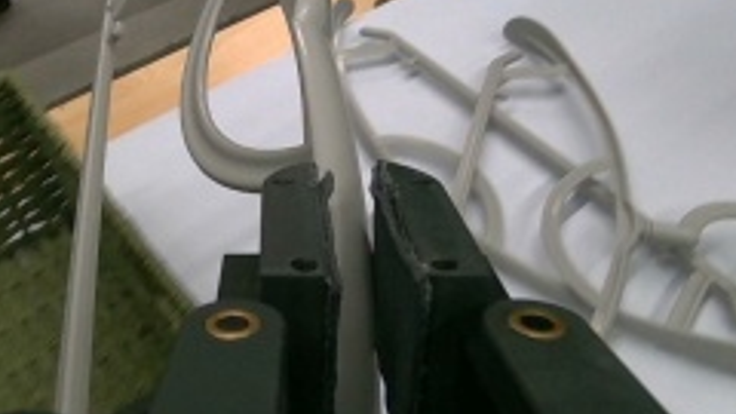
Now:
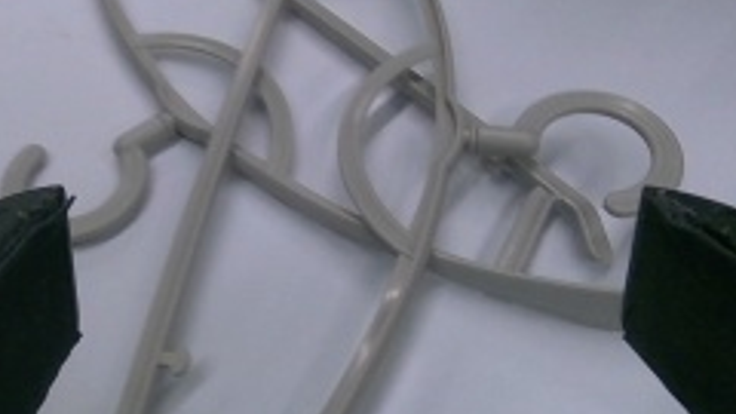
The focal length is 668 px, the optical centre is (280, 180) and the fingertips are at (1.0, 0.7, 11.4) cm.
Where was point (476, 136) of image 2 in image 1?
[650, 230]
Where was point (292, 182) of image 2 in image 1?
[504, 252]
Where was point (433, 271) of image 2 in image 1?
[617, 325]
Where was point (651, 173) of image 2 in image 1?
out of view
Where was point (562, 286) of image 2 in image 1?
[721, 344]
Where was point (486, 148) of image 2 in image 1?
[656, 239]
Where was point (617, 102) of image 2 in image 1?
out of view
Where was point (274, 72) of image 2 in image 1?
[484, 171]
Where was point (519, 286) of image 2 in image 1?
[686, 342]
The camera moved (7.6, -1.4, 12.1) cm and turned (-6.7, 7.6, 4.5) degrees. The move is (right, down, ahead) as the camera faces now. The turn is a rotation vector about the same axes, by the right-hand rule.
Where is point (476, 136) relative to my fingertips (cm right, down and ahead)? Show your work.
Match in image 1: (650, 230)
Lens distortion: small
Corrected for the turn = (650, 230) rotated by (6.7, -7.6, -4.5) degrees = (541, 127)
Shift in x = 541 - 476 = 65 px
Pixels from centre = 541 - 280 = 261 px
Depth = (focal length · move right - pixels from centre · move ahead) / shift = (668 · 7.6 - 261 · 12.1) / 65 = (5076.8 - 3158.1) / 65 = 1918.7 / 65 = 29.5 cm
Right of the camera = (x - centre x) · depth / focal length = (476 - 280) · 29.5 / 668 = 8.7 cm
Down from the camera = (y - centre y) · depth / focal length = (136 - 180) · 29.5 / 668 = -1.9 cm
Offset = (right, down, depth) - fingertips = (8.7, -1.9, 29.5) - (1.0, 0.7, 11.4) = (7.7, -2.6, 18.1) cm
If I closed now, would that point be between the fingertips? no
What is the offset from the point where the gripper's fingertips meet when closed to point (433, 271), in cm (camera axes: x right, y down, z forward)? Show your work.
Match in image 1: (617, 325)
Lens distortion: small
Corrected for the turn = (617, 325) rotated by (6.7, -7.6, -4.5) degrees = (515, 218)
Shift in x = 515 - 433 = 82 px
Pixels from centre = 515 - 280 = 235 px
Depth = (focal length · move right - pixels from centre · move ahead) / shift = (668 · 7.6 - 235 · 12.1) / 82 = (5076.8 - 2843.5) / 82 = 2233.3 / 82 = 27.2 cm
Right of the camera = (x - centre x) · depth / focal length = (433 - 280) · 27.2 / 668 = 6.2 cm
Down from the camera = (y - centre y) · depth / focal length = (271 - 180) · 27.2 / 668 = 3.7 cm
Offset = (right, down, depth) - fingertips = (6.2, 3.7, 27.2) - (1.0, 0.7, 11.4) = (5.2, 3.0, 15.8) cm
If I closed now, would that point be between the fingertips? no
